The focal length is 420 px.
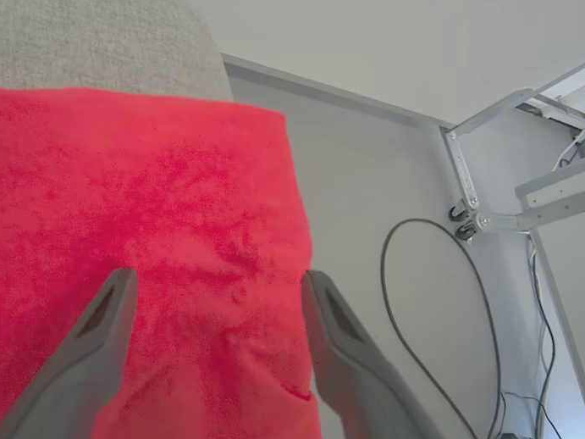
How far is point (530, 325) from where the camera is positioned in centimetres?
75.5

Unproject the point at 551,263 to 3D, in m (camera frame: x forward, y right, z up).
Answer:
(0.621, 0.336, -0.058)

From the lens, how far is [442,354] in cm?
66.3

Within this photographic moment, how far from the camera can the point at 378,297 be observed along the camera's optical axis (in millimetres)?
673

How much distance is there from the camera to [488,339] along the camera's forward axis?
716mm

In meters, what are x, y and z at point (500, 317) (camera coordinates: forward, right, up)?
(0.743, 0.327, -0.156)

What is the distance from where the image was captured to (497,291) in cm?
77.0

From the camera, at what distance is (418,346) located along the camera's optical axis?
0.653m

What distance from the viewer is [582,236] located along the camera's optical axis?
23.29 inches

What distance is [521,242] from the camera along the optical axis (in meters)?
0.852

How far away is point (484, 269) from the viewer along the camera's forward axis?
30.93 inches
